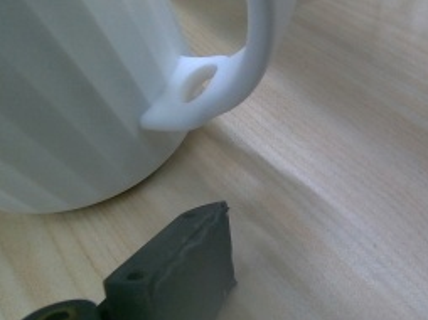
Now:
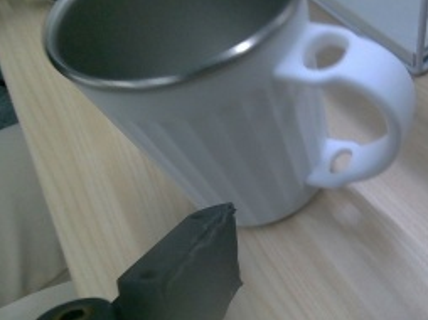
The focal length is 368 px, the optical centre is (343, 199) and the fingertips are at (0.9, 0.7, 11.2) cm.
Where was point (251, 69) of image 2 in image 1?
out of view
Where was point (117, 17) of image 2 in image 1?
out of view
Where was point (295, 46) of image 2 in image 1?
out of view
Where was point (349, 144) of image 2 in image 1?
[215, 57]
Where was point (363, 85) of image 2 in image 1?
out of view
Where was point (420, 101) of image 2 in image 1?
[333, 19]
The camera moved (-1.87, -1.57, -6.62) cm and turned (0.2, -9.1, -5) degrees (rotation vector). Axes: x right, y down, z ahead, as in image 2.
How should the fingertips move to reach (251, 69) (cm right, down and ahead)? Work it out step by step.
Match in image 1: out of view, so can't triangulate
Depth by eye ≈ 10.7 cm
Right of the camera = (x − centre x) × depth ÷ focal length = (251 − 343) × 10.7 ÷ 368 = -2.7 cm
Down from the camera = (y − centre y) × depth ÷ focal length = (69 − 199) × 10.7 ÷ 368 = -3.8 cm
Offset = (right, down, depth) − fingertips = (-2.7, -3.8, 10.7) − (0.9, 0.7, 11.2) = (-3.6, -4.5, -0.5) cm
Between the fingers? no
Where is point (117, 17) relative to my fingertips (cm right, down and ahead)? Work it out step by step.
Match in image 1: out of view, so can't triangulate
Depth by eye ≈ 13.3 cm
Right of the camera ≈ -8.3 cm
Down from the camera ≈ -6.7 cm
Offset = (right, down, depth) − fingertips = (-8.3, -6.7, 13.3) − (0.9, 0.7, 11.2) = (-9.2, -7.4, 2.1) cm
Between the fingers? no
